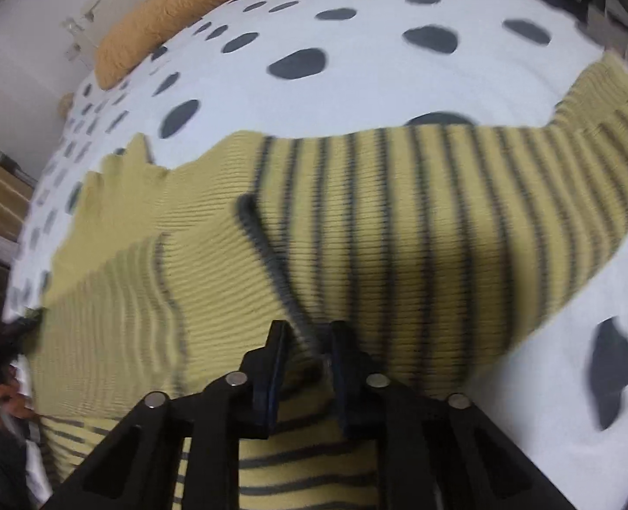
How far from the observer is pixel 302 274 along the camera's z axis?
11.9cm

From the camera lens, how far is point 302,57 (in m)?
0.214

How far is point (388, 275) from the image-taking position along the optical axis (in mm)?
108

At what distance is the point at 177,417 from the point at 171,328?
0.091 meters

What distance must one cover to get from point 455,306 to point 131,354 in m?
0.197

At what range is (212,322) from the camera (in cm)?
13.1

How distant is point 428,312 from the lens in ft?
0.332

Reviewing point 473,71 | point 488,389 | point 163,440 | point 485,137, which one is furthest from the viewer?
point 473,71

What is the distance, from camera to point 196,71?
294 millimetres

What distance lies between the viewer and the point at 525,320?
0.285 feet

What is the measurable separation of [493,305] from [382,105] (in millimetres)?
141

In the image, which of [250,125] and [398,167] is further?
[250,125]

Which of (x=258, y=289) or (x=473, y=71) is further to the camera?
(x=473, y=71)

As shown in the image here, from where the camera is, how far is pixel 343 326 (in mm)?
106

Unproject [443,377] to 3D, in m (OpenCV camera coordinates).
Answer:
(0.055, 0.051, 0.095)

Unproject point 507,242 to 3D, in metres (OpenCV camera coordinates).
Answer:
(0.081, -0.006, 0.091)

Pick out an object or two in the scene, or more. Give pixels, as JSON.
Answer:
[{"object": "striped sleeve", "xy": [595, 125]}]

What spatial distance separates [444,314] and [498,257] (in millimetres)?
33
